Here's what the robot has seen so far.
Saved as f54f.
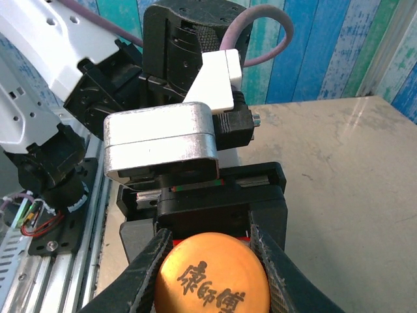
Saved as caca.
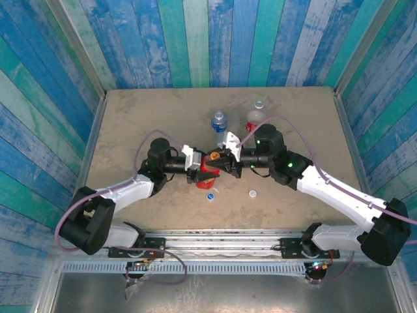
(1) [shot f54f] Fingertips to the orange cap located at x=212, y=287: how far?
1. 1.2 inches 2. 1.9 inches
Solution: 1.
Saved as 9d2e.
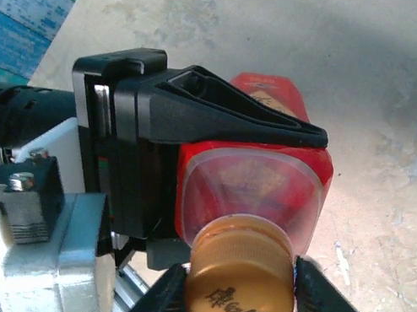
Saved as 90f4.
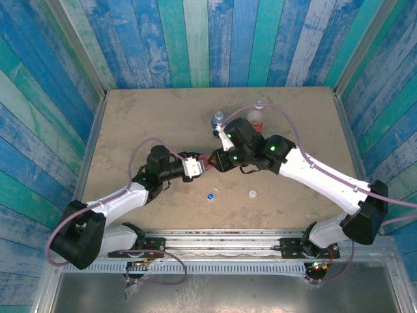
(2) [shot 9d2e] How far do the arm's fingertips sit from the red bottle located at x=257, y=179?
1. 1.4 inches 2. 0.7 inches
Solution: 1.
